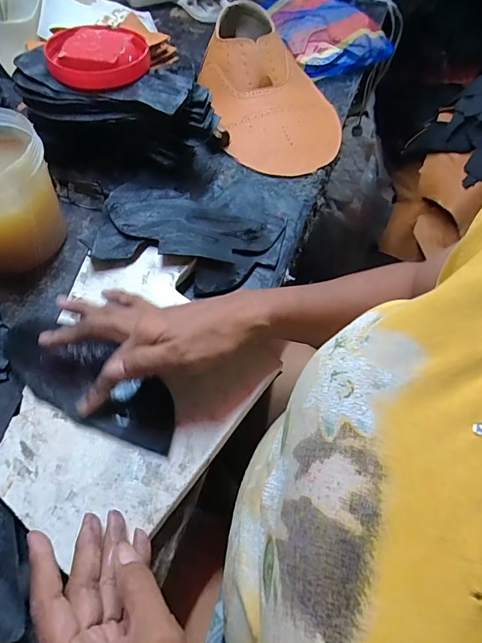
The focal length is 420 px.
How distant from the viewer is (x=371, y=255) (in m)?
1.28

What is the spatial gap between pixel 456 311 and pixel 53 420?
0.30 m

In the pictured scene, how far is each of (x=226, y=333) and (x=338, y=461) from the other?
136 mm

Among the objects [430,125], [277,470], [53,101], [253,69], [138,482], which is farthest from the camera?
[430,125]

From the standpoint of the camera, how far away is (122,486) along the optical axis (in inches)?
12.56

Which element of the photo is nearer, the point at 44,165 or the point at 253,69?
the point at 44,165

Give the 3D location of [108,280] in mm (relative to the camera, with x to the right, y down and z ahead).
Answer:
(-136, -43, 416)

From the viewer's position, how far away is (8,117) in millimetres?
389

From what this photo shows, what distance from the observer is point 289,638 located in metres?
0.19

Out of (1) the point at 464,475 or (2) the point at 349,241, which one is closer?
(1) the point at 464,475

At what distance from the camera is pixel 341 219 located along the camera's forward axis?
1227 mm

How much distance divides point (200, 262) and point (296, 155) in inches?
8.99

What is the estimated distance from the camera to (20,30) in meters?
0.62

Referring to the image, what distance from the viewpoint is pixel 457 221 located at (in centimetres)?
87.6

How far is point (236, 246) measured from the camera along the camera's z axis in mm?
454

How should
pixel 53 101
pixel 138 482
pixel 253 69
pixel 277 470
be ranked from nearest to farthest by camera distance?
pixel 277 470 < pixel 138 482 < pixel 53 101 < pixel 253 69

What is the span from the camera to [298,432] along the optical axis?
0.806 ft

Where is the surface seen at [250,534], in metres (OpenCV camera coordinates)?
(0.005, 0.146, 0.306)

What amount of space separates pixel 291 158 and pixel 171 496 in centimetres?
43.0

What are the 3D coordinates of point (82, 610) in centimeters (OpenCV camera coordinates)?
(-9.1, 16.3, 24.6)

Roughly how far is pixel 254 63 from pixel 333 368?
20.20 inches

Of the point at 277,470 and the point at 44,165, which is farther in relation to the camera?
the point at 44,165

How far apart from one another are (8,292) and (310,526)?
380 mm
